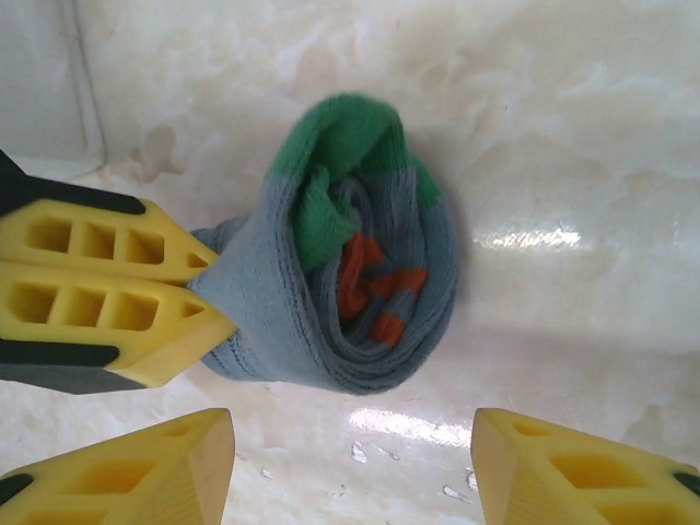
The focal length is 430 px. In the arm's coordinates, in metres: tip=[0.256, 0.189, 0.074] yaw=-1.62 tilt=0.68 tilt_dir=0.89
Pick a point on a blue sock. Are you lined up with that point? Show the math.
Blue sock: at (361, 296)
Where the gripper would land if it went straight down: (455, 358)
Gap right in the picture: about -0.020 m
Gap up in the picture: about 0.024 m
Picture right, in the arm's axes = (cos(yaw), sin(yaw)) = (cos(-1.62), sin(-1.62)) = (-0.049, -0.999)
Picture up, in the arm's axes = (-sin(yaw), cos(yaw)) = (0.999, -0.049)
Move = gap right * picture right + gap up * picture up = -0.020 * (-0.049, -0.999) + 0.024 * (0.999, -0.049) = (0.025, 0.019) m
New position = tip + move = (0.256, 0.189) + (0.025, 0.019) = (0.281, 0.208) m
Length of the move = sqrt(0.025^2 + 0.019^2) = 0.031 m
Lined up (within 0.02 m)? 0.031 >= 0.02, so no
